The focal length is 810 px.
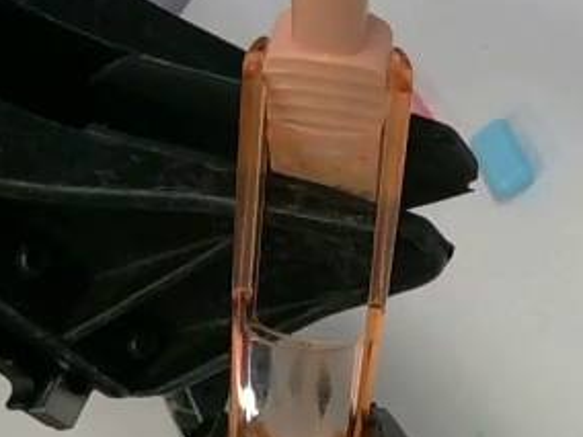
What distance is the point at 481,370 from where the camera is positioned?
41.6 cm

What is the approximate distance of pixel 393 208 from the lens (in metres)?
0.140

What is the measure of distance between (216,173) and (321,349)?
0.123 feet

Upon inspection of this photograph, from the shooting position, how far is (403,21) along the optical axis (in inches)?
20.81

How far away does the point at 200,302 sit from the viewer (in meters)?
0.171

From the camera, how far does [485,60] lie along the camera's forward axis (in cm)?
47.5

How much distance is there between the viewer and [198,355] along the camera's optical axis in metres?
0.175

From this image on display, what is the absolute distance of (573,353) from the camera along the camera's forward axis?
1.261 ft

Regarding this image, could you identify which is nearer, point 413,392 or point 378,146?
point 378,146

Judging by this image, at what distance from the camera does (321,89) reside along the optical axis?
12.7 centimetres

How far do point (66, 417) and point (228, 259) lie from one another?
2.38 inches

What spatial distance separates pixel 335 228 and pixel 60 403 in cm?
8.2

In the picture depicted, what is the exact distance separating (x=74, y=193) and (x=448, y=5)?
1.332 feet

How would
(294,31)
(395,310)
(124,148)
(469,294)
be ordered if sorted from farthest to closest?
(395,310), (469,294), (124,148), (294,31)

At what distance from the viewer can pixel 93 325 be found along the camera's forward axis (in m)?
0.170

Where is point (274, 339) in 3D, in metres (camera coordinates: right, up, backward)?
(-0.003, -0.020, -0.130)

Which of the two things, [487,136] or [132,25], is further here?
[487,136]

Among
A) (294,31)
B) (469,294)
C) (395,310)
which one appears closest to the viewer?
(294,31)

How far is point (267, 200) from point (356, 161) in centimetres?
1.6

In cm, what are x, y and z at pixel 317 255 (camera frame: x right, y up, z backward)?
(0.5, -0.7, -14.7)

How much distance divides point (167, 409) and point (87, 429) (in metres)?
0.097

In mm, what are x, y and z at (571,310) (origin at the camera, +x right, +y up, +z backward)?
(138, -45, -392)

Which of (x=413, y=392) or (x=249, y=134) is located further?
(x=413, y=392)
